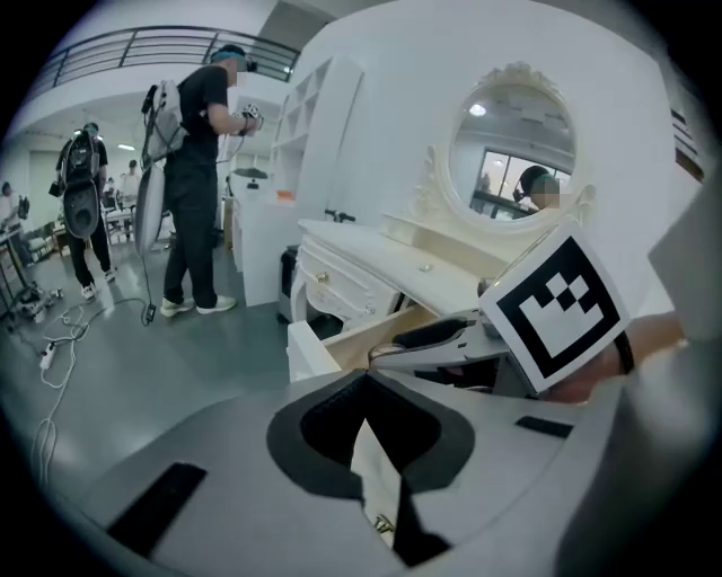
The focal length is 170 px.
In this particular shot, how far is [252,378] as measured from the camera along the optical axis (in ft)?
2.359

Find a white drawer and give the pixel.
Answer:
(376, 479)

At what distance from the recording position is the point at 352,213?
1.004 metres

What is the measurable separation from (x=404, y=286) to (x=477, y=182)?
57.4cm

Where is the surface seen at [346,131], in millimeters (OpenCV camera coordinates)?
(-114, -1079, 952)

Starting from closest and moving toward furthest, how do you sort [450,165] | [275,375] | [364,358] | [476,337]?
[476,337] → [364,358] → [450,165] → [275,375]

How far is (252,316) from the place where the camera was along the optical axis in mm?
1081

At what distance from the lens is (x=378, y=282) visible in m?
0.336

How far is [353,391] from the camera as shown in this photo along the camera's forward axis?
0.088 metres

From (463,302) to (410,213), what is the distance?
1.796 ft

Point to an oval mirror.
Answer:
[513,135]

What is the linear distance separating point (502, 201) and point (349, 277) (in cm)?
60.0

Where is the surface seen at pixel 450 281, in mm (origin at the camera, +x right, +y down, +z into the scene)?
(193, -8, 352)

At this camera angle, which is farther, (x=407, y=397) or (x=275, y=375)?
(x=275, y=375)

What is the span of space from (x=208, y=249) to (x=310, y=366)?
47.75 inches

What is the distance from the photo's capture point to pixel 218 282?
1294 millimetres

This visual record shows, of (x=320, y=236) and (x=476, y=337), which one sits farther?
(x=320, y=236)

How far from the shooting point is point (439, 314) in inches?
9.95

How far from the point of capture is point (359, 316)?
383 millimetres
